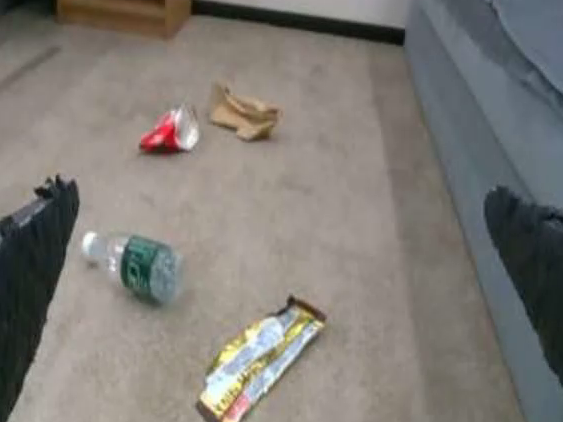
### Please report the distance between the lens and the bottle at (143, 264). I need it in centimeters. Answer in JSON.
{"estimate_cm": 64.9}

### If you measured straight from the bottle at (143, 264) to the point at (474, 146) with a ruler, what would you get? I need it in centimeters. Answer in JSON.
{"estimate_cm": 59.7}

### Report the depth difference of the point at (458, 12) with respect to the point at (174, 338). I need it in centimeters. Answer in JSON.
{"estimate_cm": 41.4}

### which one closer to camera, the point at (60, 146) or the point at (387, 320)? Answer in JSON.
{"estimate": "point at (387, 320)"}

### What's the range from the camera to the point at (474, 146)? I need it in centimeters. Answer in JSON.
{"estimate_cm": 89.3}

### Distance, the point at (174, 338) to the point at (387, 320)? I need it in centimeters. Answer in JSON.
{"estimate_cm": 30.9}

### Relative to the camera, is the point at (475, 320) nearer than the point at (180, 160)? Answer in JSON.
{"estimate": true}

### If I drew a straight line from the point at (180, 160) to the point at (475, 320), how long would it be? I need it in centimeters. Answer in JSON.
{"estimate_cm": 59.2}

